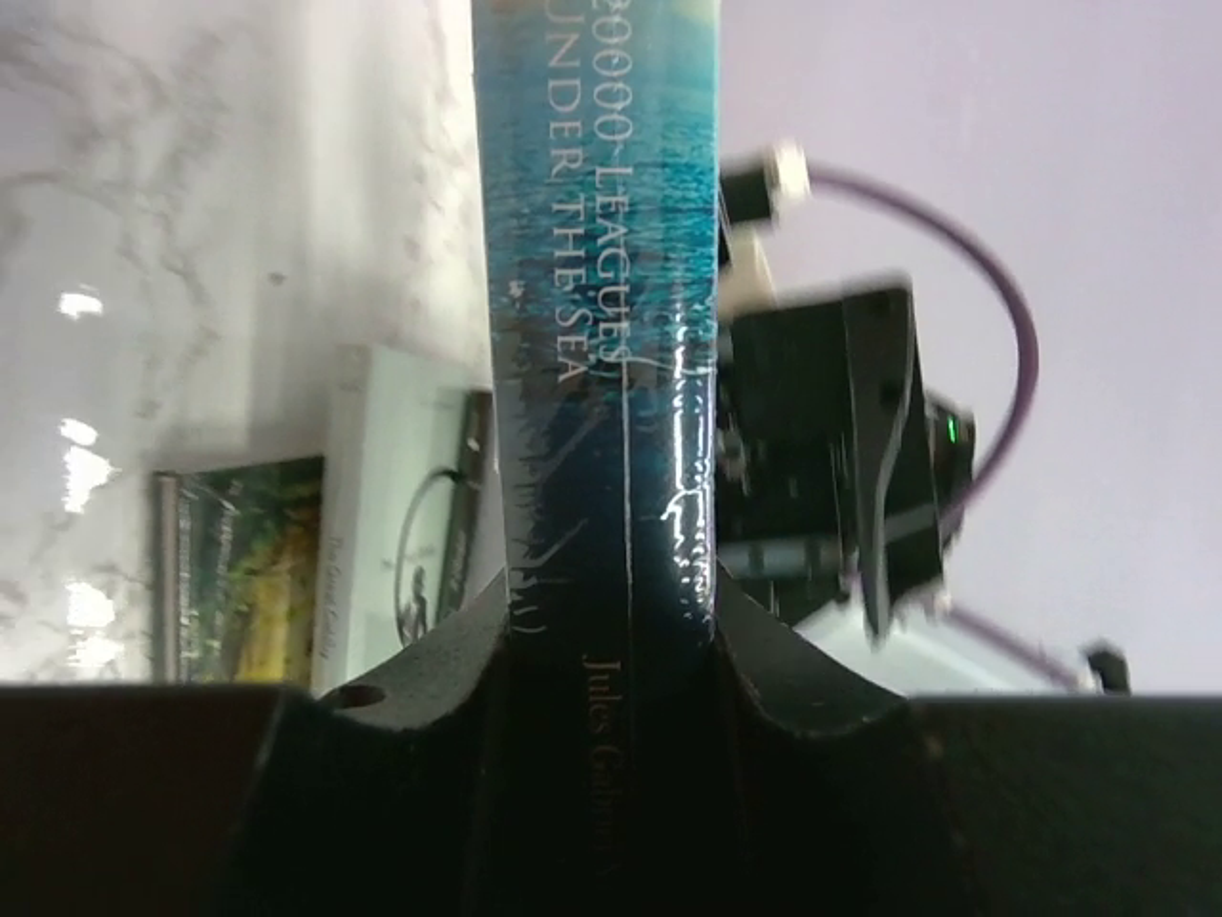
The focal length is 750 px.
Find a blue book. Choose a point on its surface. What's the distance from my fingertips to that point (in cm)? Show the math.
Where the fingertips would meet: pixel (613, 554), depth ≈ 14.9 cm
Blue book: pixel (596, 90), depth ≈ 7.8 cm
Ahead = object depth − fingertip depth = 7.8 − 14.9 = -7.1 cm
Right of the fingertips ≈ -0.1 cm
Down from the fingertips ≈ -5.7 cm
Straight-line distance = √(ahead² + right² + down²) = √((-7.1)² + (-0.1)² + (-5.7)²) = 9.1 cm
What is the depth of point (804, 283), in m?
0.805
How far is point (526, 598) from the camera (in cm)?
9.1
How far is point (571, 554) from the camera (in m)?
0.089
